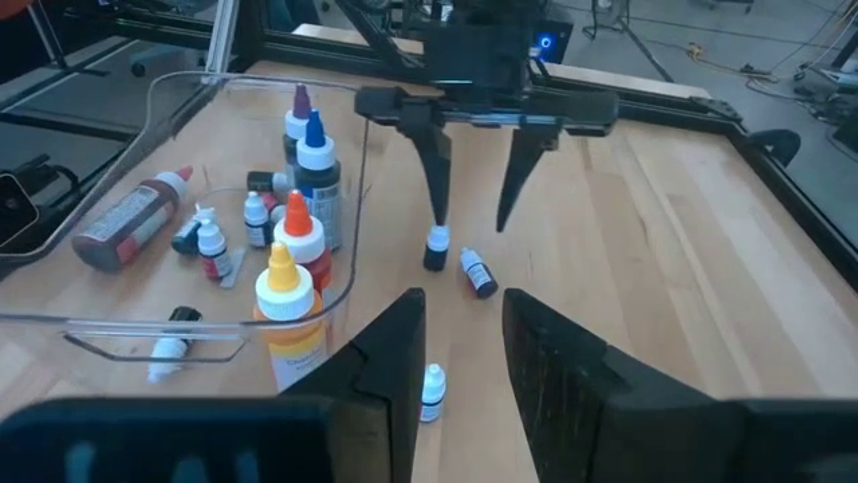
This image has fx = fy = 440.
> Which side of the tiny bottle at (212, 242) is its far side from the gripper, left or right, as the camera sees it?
left
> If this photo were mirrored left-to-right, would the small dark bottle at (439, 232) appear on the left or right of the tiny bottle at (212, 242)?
left
